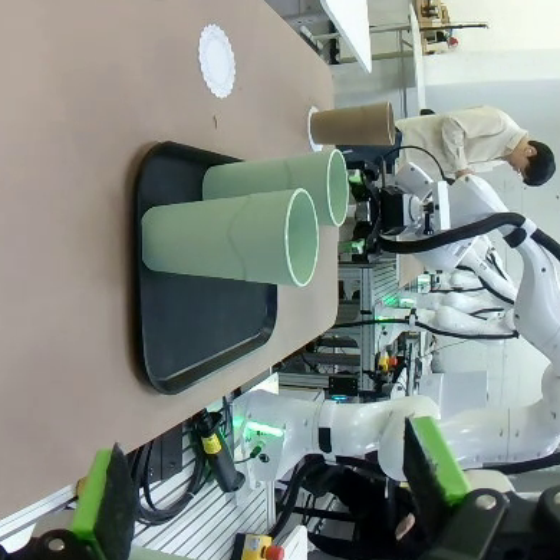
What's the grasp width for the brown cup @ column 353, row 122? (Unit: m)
roughly 0.076 metres

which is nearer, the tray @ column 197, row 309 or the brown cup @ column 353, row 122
the tray

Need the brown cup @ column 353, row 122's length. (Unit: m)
roughly 0.166 metres

